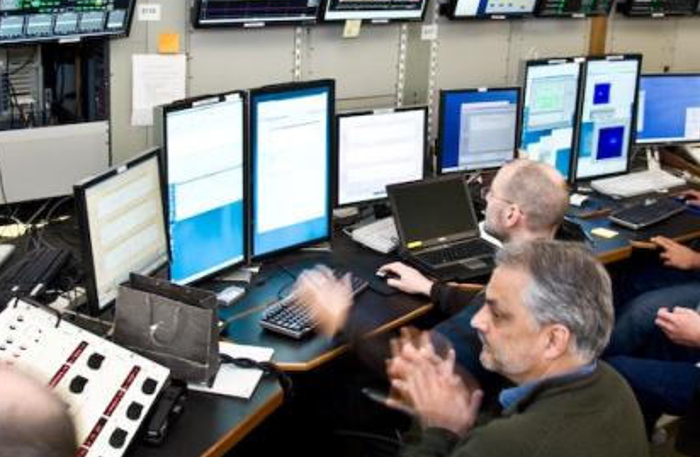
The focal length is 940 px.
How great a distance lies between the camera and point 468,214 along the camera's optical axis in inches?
126

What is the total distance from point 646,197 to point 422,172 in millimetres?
1087

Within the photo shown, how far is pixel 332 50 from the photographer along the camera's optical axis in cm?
375

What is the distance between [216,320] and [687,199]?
2423 mm

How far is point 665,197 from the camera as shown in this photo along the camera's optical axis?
3.92 metres

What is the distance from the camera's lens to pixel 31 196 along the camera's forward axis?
3.15 meters

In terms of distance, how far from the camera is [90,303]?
88.6 inches

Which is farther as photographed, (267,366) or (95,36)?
(95,36)

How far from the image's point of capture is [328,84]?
115 inches

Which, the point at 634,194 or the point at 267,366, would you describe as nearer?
the point at 267,366

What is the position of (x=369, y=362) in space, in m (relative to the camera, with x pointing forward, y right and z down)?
(2.51, 0.05, 0.36)

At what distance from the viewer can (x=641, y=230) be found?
3.55 metres

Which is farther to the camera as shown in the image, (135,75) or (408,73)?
(408,73)

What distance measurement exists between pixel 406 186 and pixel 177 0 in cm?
104

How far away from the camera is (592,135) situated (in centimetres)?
405

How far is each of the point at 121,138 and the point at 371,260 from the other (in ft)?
3.27

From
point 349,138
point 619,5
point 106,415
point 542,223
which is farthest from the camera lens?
point 619,5

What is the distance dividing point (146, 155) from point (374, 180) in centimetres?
112

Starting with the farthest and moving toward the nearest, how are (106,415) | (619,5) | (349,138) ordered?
(619,5) > (349,138) > (106,415)

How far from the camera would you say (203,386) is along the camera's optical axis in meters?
2.17

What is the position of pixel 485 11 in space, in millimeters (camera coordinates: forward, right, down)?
(4096, 601, -966)

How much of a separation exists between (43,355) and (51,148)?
141 centimetres

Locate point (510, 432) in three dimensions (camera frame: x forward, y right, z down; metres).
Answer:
(1.51, 0.26, 0.33)
